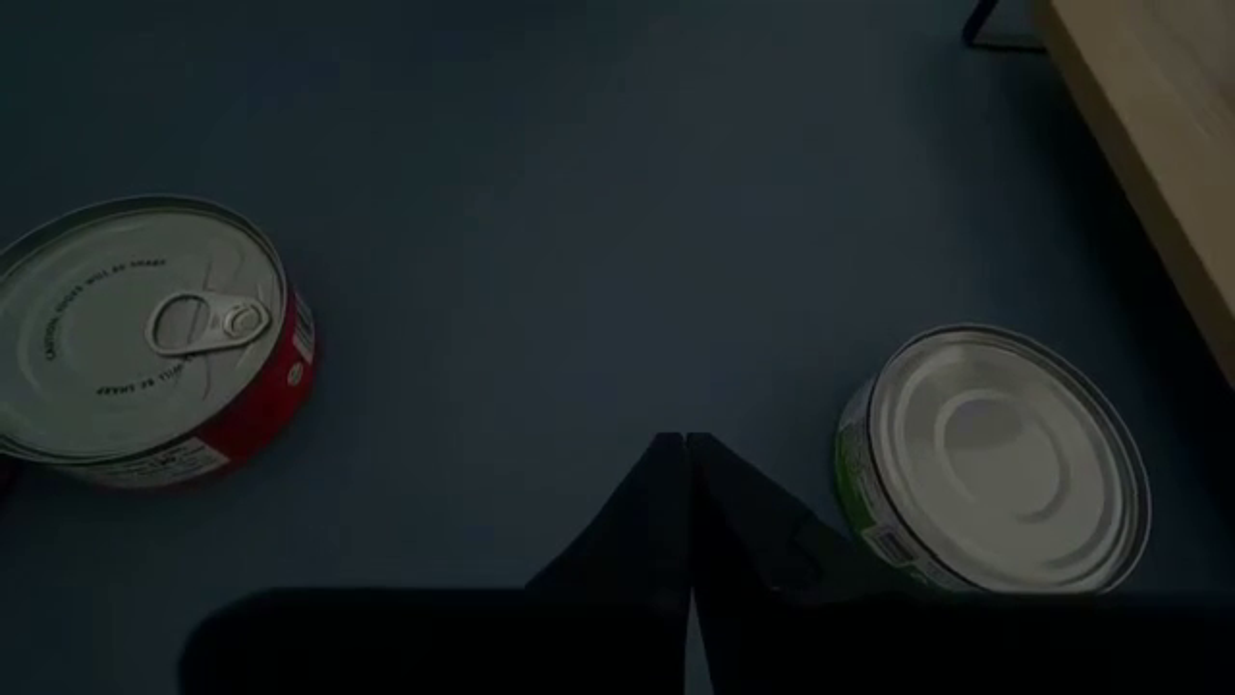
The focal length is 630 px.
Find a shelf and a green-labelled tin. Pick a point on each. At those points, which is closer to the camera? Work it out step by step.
Shelf: pixel (1158, 116), depth ≈ 24.4 cm
Green-labelled tin: pixel (994, 454), depth ≈ 18.5 cm
Depths: 18.5 < 24.4
Closer: green-labelled tin
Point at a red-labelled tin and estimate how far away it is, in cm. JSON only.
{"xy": [143, 338], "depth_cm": 17.4}
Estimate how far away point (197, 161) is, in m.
0.242
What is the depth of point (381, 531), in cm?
18.6
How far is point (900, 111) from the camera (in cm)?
29.9
